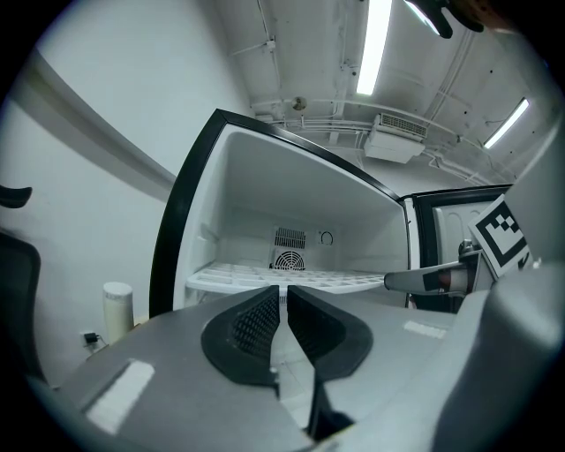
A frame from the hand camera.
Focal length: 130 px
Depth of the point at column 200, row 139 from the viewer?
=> I'd estimate 10.3 cm.
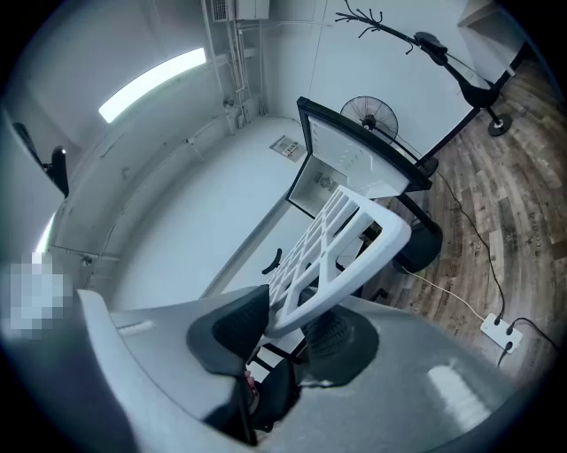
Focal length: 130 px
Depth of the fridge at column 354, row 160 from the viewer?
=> I'd estimate 43.8 cm.
